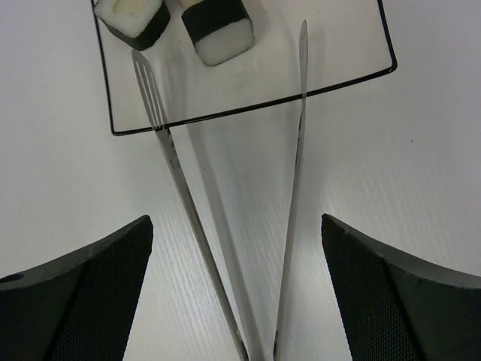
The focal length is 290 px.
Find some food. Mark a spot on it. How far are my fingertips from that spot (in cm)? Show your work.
Where the fingertips would meet: pixel (235, 222), depth ≈ 14.9 cm
Food: pixel (218, 24), depth ≈ 19.4 cm
Ahead = object depth - fingertip depth = 19.4 - 14.9 = 4.5 cm
Right of the fingertips ≈ -1.2 cm
Down from the fingertips ≈ -12.5 cm
Total distance = √(ahead² + right² + down²) = √(4.5² + (-1.2)² + (-12.5)²) = 13.3 cm
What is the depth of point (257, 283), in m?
0.240
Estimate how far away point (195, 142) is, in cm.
24.2
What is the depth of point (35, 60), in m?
0.257
